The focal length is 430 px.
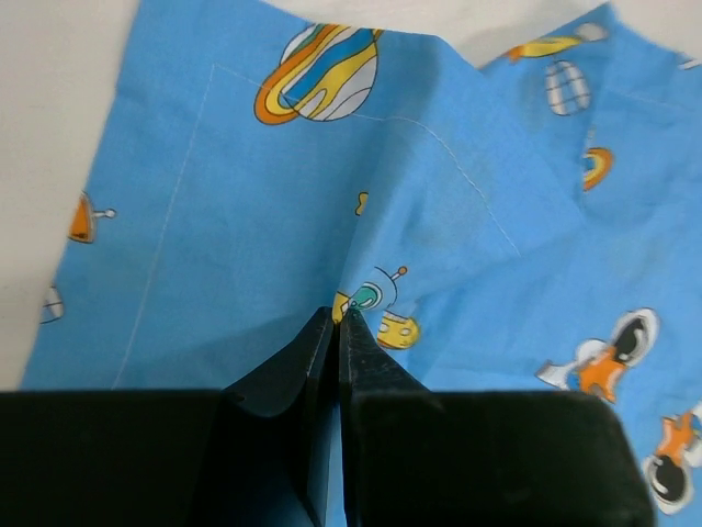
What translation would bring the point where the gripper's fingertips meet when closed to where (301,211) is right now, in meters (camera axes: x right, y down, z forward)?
(-0.015, -0.039, 0.021)

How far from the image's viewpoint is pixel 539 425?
0.105 feet

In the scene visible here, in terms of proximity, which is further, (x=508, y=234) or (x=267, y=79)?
(x=508, y=234)

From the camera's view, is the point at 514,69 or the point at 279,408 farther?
the point at 514,69

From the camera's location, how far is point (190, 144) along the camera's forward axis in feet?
0.51

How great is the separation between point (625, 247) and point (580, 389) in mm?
80

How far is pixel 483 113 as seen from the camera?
18.2cm

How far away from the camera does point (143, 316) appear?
15.3 cm

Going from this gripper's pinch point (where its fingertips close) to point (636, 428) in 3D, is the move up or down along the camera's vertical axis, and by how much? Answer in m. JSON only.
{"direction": "down", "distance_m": 0.075}

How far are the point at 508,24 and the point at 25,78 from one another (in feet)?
0.63

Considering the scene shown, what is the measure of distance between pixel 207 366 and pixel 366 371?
0.10m

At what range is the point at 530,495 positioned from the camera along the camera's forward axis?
2.9 cm

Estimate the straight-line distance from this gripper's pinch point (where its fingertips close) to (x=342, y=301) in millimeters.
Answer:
14

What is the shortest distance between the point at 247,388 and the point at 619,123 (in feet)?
0.77

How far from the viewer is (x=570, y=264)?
21.8 centimetres

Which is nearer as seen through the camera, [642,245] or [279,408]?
[279,408]

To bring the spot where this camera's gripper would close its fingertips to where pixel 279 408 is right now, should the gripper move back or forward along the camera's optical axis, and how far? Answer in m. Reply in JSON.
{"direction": "back", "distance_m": 0.087}

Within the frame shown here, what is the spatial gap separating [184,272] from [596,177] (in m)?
0.20

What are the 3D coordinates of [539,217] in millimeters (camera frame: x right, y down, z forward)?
(88, -25, 204)

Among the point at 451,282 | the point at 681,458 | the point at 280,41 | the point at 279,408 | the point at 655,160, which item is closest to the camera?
the point at 279,408

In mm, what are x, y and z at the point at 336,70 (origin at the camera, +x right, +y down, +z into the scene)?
(-7, -78, 167)

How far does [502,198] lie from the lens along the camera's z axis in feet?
0.63

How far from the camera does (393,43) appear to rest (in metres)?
0.17

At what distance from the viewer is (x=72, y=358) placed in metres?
0.15

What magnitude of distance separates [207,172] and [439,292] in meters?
0.11

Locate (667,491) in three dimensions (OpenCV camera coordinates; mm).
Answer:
(187, 132, 253)

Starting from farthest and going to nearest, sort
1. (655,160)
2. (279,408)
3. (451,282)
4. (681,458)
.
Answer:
(681,458)
(655,160)
(451,282)
(279,408)
